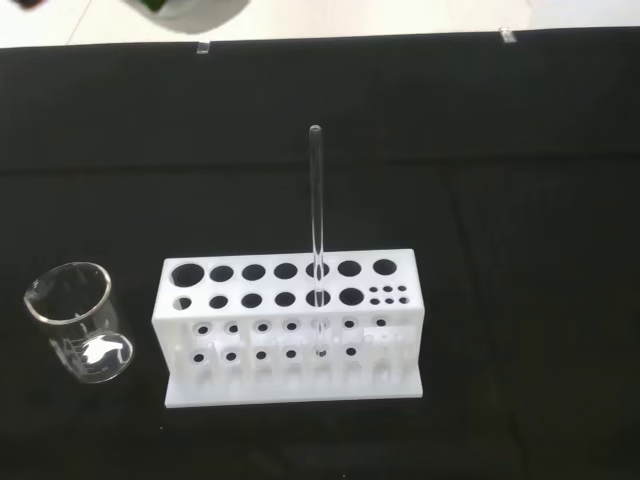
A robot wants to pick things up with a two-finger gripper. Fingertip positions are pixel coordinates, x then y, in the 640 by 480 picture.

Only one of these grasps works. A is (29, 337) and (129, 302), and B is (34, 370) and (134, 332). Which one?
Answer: A

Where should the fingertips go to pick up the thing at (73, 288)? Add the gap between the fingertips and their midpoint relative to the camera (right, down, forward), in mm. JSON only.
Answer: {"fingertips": [[26, 336], [128, 291]], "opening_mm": 90, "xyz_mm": [-214, 64, 540]}

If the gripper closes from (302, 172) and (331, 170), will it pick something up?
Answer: Yes

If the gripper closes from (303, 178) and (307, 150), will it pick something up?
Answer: Yes

